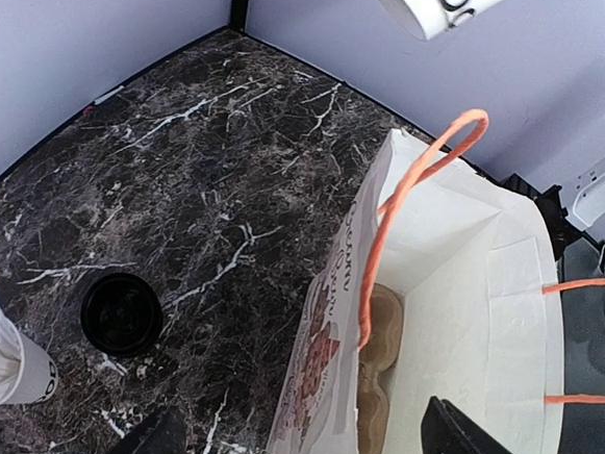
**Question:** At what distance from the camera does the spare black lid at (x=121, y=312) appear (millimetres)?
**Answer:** 347 mm

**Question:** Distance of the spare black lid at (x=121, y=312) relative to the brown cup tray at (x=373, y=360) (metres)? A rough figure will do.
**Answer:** 0.28 m

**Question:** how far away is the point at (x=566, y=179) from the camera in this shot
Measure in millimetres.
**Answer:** 601 mm

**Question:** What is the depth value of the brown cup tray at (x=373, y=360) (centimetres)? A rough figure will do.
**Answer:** 37 cm

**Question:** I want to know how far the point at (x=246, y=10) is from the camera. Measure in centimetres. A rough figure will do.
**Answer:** 74 cm

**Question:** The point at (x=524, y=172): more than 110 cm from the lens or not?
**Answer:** no

